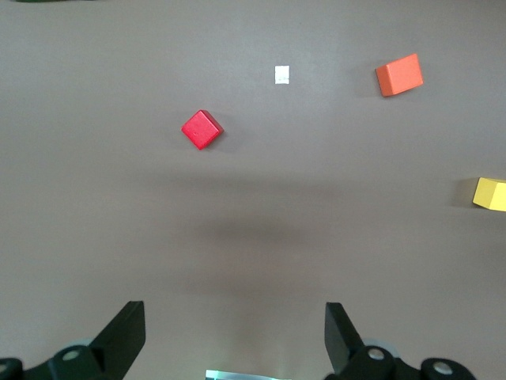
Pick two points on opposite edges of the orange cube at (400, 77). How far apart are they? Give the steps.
Physical size ≈ 5.2 cm
Edges: (394, 60), (405, 91)
Apparent size = √((405 - 394)² + (91 - 60)²) = 33 px
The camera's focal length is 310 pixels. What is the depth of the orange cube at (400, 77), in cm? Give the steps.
Depth = focal length × physical size / apparent size = 310 × 5.2 / 33 = 48.8 cm
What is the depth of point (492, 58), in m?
0.508
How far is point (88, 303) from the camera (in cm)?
66.0
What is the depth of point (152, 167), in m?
0.577
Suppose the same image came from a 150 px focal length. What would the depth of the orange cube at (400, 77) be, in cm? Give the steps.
Depth = focal length × physical size / apparent size = 150 × 5.2 / 33 = 23.6 cm
